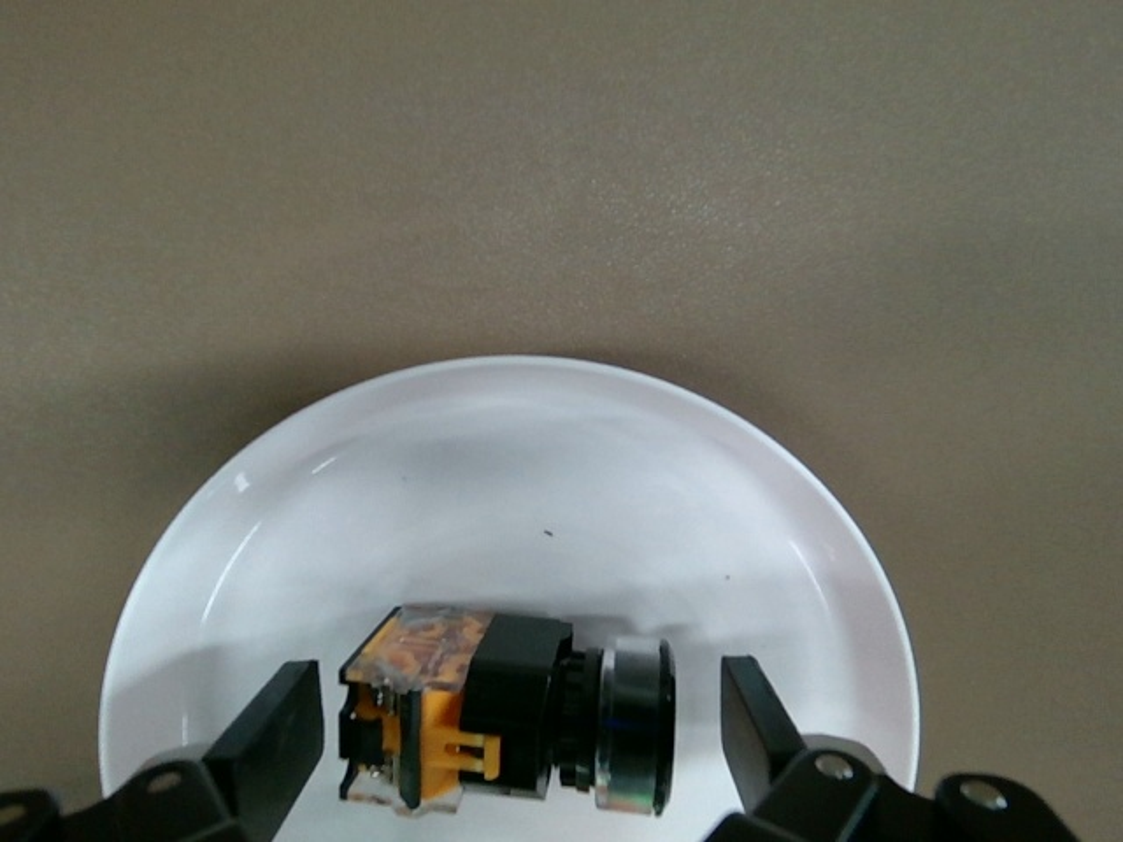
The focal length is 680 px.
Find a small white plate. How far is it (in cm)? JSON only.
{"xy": [590, 495], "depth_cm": 16.2}
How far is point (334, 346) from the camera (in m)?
0.16
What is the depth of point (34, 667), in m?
0.17
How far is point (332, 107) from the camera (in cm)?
15.0
